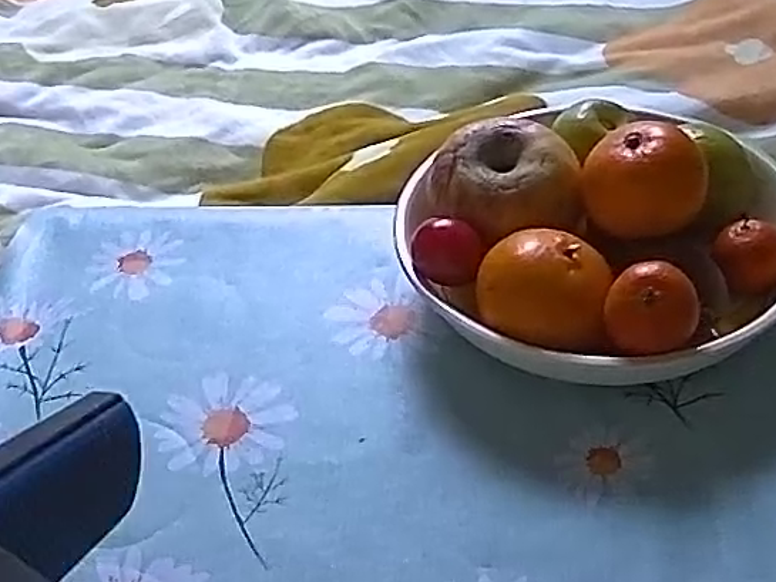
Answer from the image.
how wide the orange at (641,171) is?

56 mm

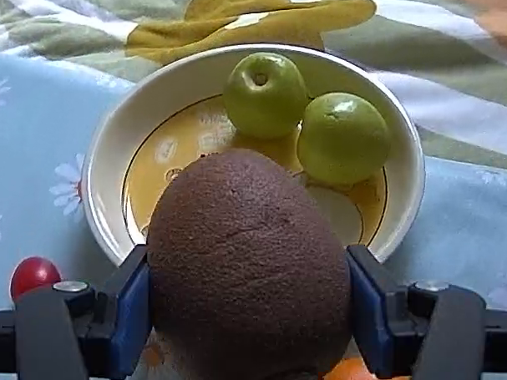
how wide the green apple at (347,137) is?

52 mm

